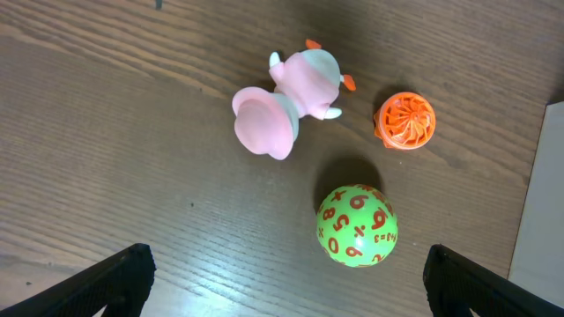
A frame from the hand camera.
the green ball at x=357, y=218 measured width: 6 cm
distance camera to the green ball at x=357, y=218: 21 cm
